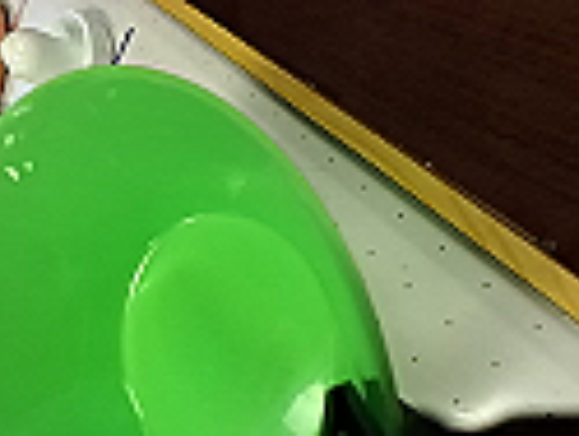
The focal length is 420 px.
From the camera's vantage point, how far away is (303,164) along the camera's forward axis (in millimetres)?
247

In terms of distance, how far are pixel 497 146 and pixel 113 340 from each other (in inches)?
34.38

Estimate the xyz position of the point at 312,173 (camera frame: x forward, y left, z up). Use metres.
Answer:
(0.244, -0.014, 0.026)

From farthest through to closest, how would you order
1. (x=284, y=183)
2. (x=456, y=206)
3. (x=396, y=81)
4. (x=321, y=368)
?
(x=396, y=81) > (x=456, y=206) > (x=321, y=368) > (x=284, y=183)

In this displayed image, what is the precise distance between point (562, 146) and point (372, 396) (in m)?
0.88

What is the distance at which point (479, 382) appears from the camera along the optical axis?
186 mm

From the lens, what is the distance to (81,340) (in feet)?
0.65

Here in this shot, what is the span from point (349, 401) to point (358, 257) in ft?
0.44

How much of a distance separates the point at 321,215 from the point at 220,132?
0.161ft

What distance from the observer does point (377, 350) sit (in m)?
0.10

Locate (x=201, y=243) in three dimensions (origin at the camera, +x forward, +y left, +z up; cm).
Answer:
(18.2, 3.8, -1.1)

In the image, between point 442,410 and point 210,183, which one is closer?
point 210,183

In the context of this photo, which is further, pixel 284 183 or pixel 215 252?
pixel 215 252

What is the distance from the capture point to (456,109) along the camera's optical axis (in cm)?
92.8

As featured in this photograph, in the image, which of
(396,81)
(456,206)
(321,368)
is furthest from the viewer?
(396,81)

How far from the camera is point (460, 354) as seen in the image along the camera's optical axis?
0.628ft

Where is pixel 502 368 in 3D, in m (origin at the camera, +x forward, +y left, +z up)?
(0.181, -0.093, -0.066)

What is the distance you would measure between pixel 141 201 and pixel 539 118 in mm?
860

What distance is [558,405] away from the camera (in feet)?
0.55

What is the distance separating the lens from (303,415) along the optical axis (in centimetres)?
16.0

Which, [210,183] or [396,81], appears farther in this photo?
[396,81]

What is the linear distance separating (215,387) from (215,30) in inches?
8.44

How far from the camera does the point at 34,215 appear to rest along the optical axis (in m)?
0.18
